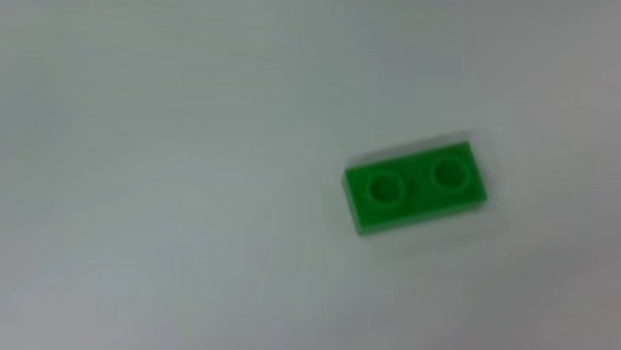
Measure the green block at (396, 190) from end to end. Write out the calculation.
True size ~ 3.5 cm
Endpoints: (348, 203), (480, 170)
Apparent size = sqrt((480 - 348)**2 + (203 - 170)**2) = 136 px
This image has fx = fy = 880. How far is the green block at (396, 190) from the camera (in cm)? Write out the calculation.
Depth = focal length * true size / apparent size = 880 * 3.5 / 136 = 22.6 cm
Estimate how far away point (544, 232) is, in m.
0.230
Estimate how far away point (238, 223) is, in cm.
23.9
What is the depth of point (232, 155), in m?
0.245
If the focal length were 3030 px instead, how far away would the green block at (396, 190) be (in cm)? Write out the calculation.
Depth = focal length * true size / apparent size = 3030 * 3.5 / 136 = 78.0 cm
